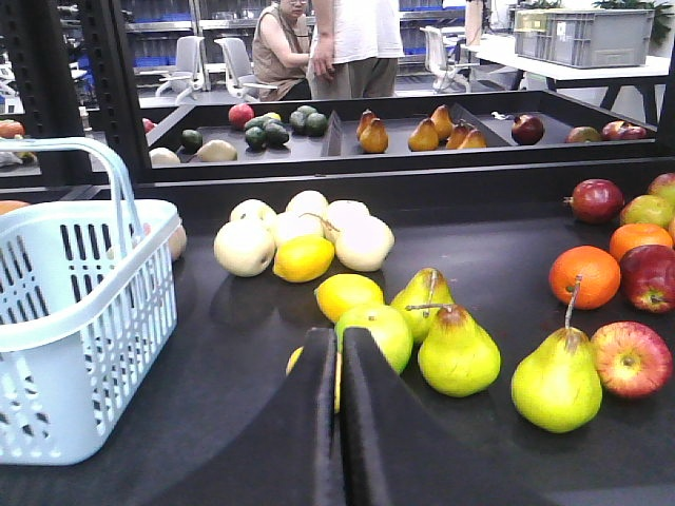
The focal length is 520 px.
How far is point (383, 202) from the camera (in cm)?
99.0
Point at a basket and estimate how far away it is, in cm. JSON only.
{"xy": [84, 315], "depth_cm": 39.7}
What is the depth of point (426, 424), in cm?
7.8
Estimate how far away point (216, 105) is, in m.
1.71
